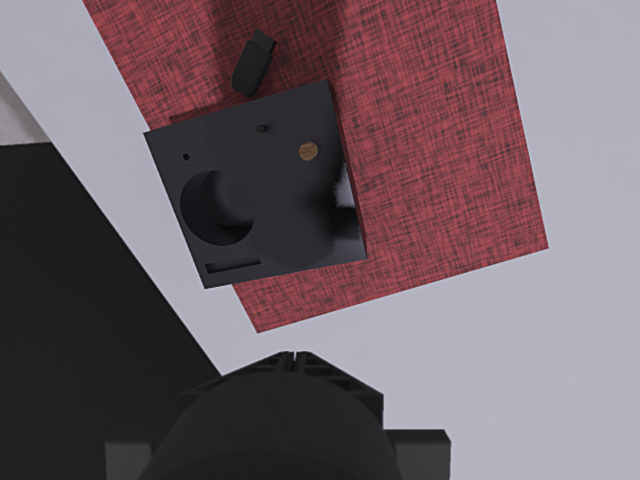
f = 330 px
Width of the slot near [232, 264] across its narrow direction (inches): 0.3
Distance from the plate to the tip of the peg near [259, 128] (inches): 0.4
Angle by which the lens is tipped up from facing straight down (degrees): 21
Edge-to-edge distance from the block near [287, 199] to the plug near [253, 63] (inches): 0.3
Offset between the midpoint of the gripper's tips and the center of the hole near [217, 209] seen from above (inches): 3.4
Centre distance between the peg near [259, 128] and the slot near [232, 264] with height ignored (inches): 3.9
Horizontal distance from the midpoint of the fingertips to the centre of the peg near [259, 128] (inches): 4.2
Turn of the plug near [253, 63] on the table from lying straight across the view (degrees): 59
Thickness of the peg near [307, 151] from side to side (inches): 0.4
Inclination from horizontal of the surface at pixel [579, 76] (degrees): 0
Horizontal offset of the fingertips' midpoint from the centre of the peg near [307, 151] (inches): 3.5
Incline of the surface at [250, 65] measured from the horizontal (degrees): 0
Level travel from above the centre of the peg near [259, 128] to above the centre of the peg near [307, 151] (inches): 1.2
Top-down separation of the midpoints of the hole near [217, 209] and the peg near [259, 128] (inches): 2.5
